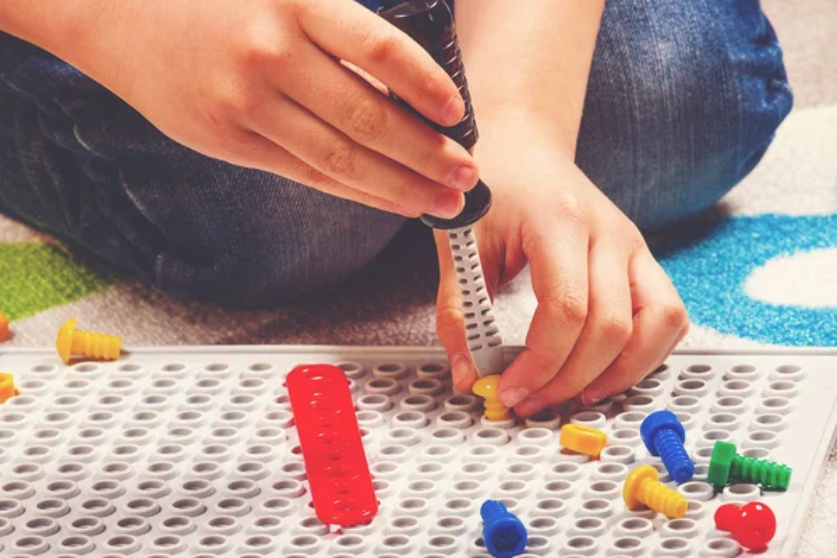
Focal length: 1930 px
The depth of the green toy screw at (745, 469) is 523 mm.
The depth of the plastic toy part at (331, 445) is 558 mm.
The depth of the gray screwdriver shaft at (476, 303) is 569 mm.
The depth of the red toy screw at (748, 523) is 496 mm.
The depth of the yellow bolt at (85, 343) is 626 mm.
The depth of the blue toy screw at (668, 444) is 536 mm.
